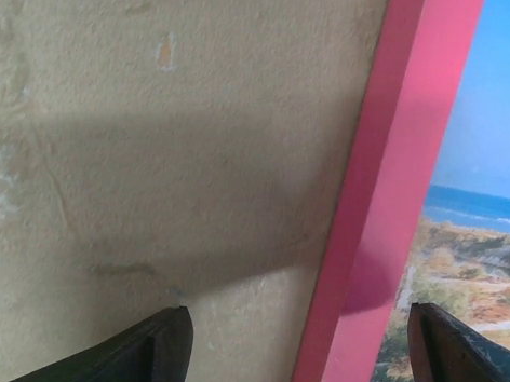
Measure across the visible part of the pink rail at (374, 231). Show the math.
Actual size ~ 2.7 cm
Edges: (334, 219), (411, 242)
Size in the image = sqrt((411 - 334)**2 + (242 - 219)**2) = 80 px
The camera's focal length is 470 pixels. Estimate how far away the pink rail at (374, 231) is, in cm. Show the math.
Depth = focal length * actual size / size in the image = 470 * 2.7 / 80 = 15.9 cm
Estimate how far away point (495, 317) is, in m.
0.21
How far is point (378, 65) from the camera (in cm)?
14.8
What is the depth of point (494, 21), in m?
0.16
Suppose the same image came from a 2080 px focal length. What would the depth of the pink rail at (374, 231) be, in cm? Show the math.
Depth = focal length * actual size / size in the image = 2080 * 2.7 / 80 = 70.2 cm
